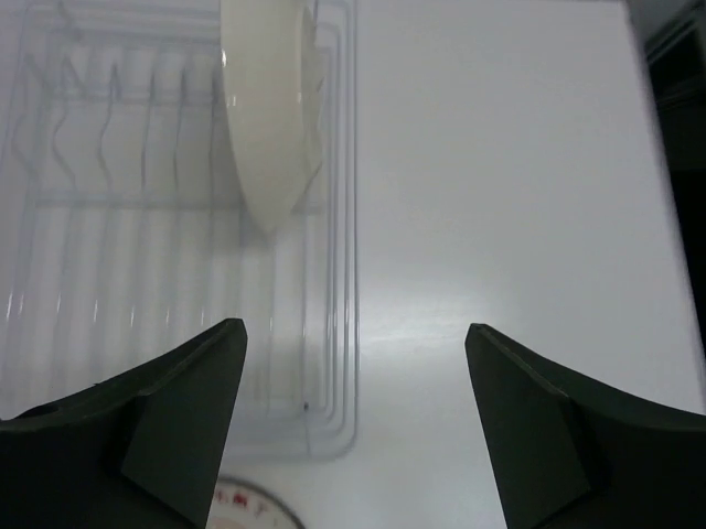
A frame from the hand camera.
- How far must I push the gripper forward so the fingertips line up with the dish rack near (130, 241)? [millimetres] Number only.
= 208
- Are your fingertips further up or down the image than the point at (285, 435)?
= up
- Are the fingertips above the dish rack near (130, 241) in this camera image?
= no
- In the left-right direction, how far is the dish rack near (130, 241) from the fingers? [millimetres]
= 213 left
